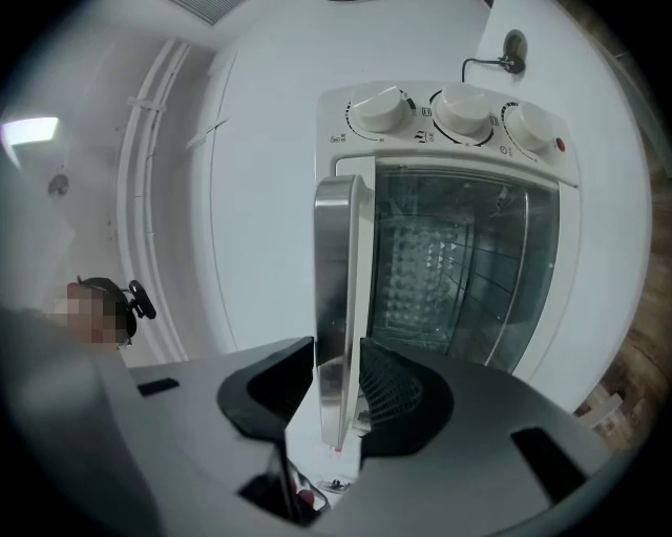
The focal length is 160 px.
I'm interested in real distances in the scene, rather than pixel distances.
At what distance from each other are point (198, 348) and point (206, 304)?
4.398 feet

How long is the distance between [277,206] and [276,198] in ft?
0.128

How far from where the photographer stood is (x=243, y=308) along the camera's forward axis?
3.427 feet

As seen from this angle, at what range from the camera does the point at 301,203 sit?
706 mm

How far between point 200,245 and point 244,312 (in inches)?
27.79

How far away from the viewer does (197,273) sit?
1212 mm

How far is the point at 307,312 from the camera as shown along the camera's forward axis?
84.2 centimetres

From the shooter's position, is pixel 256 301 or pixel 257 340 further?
pixel 257 340

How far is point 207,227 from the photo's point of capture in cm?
100.6

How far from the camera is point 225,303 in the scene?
3.686 ft

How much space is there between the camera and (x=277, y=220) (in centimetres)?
77.2

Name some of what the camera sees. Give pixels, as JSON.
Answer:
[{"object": "metal door handle", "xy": [336, 263]}]

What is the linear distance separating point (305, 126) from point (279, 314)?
3.387ft

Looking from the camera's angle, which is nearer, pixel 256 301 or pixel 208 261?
pixel 256 301

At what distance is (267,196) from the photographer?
76.1 cm

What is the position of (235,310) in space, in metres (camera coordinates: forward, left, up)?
(1.087, 0.783, -0.351)

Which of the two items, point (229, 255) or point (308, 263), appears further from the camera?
point (229, 255)

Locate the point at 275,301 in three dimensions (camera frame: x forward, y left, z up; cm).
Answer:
(90.5, 36.5, -21.4)
